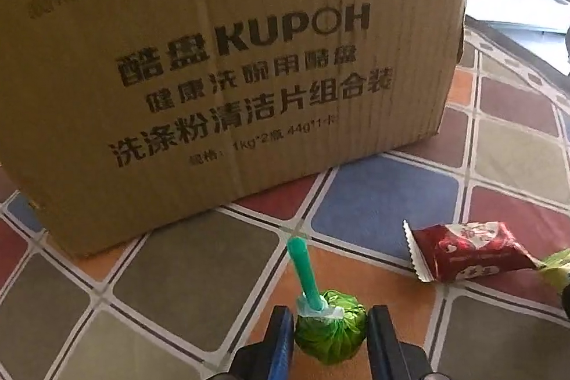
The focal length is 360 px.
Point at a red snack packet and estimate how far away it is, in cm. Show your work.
Pixel: (477, 248)
Edge pixels: (470, 222), (470, 278)
Size in pixels = 278 - 222 = 56 px
Actual size ≈ 2.4 cm
Depth = focal length * actual size / size in pixels = 360 * 2.4 / 56 = 15.4 cm
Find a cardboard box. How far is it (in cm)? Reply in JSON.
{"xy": [180, 54], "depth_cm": 11.1}
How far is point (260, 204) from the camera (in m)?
0.184
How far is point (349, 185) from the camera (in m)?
0.192
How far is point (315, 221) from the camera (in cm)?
17.7
